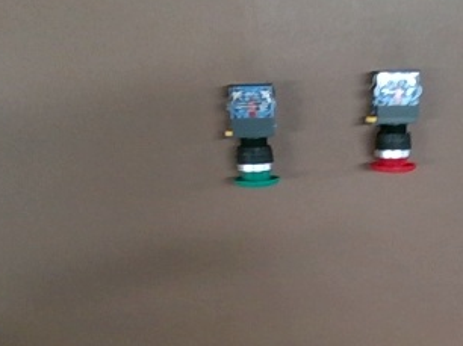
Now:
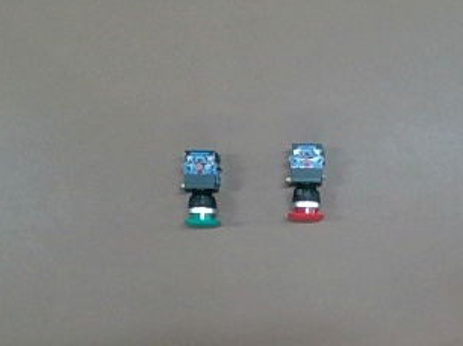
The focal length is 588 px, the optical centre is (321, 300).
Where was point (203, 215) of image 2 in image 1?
[258, 174]
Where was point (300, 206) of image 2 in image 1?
[387, 156]
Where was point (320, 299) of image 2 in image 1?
[402, 262]
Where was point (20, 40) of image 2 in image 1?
out of view
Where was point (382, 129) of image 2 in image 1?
out of view
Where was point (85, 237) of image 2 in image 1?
[96, 202]
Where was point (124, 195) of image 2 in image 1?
[144, 143]
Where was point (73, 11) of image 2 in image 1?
out of view
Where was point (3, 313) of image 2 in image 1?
[0, 301]
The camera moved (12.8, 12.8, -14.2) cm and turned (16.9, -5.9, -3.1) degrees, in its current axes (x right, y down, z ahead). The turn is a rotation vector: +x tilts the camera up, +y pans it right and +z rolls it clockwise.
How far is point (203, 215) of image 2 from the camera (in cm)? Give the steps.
Same point in image 1: (258, 174)
Lens distortion: small
With the camera's turn undone = (258, 174) rotated by (-16.9, 5.9, 3.1) degrees = (322, 348)
Disparity in y = 348 - 215 = 133 px
Pixels from centre = 348 - 300 = 48 px
Depth = (focal length · move down - pixels from centre · move ahead) / disparity = (588 · 12.8 - 48 · (-14.2)) / 133 = (7526.4 - (-681.6)) / 133 = 8208 / 133 = 61.7 cm
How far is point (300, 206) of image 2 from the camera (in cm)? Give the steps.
Same point in image 1: (387, 156)
Lens distortion: small
With the camera's turn undone = (387, 156) rotated by (-16.9, 5.9, 3.1) degrees = (450, 337)
Disparity in x = 450 - 300 = 150 px
Pixels from centre = 450 - 321 = 129 px
Depth = (focal length · move right - pixels from centre · move ahead) / disparity = (588 · 12.8 - 129 · (-14.2)) / 150 = (7526.4 - (-1831.8)) / 150 = 9358.2 / 150 = 62.4 cm
